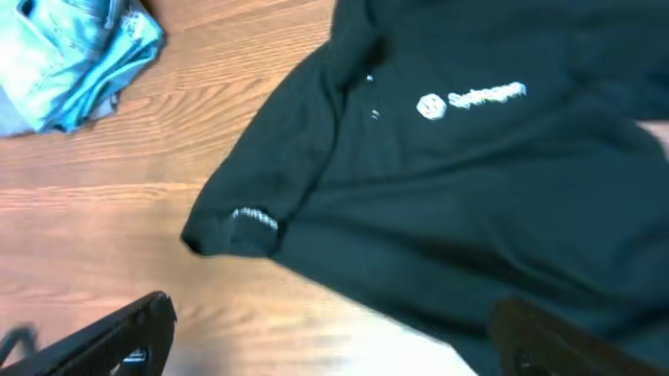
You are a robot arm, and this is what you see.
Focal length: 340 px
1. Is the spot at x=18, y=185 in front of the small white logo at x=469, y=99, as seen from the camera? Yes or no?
no
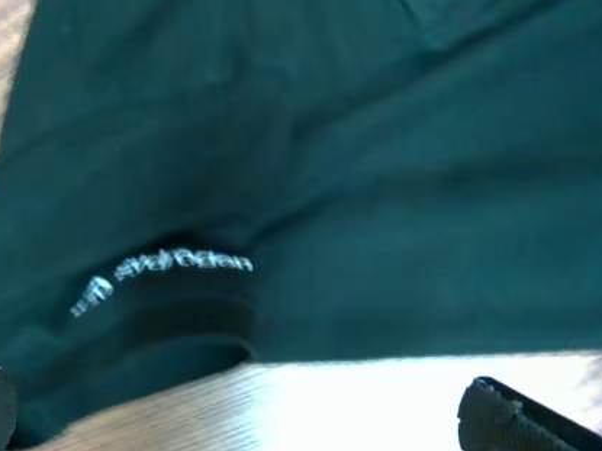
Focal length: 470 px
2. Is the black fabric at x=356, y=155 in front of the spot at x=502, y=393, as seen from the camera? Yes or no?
no
